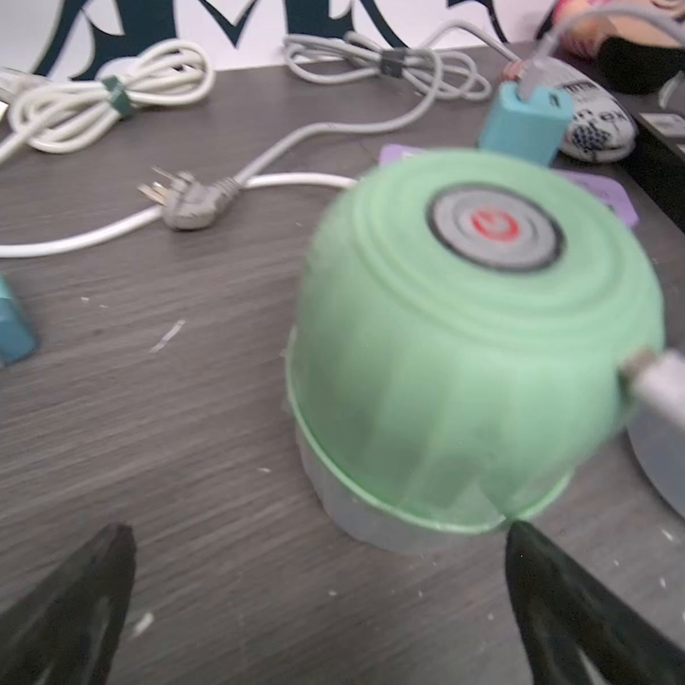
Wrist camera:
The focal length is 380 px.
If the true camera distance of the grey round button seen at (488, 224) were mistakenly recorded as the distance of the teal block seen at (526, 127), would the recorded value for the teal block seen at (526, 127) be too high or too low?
Too low

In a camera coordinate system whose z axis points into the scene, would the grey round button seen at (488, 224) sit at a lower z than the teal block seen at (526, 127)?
Yes

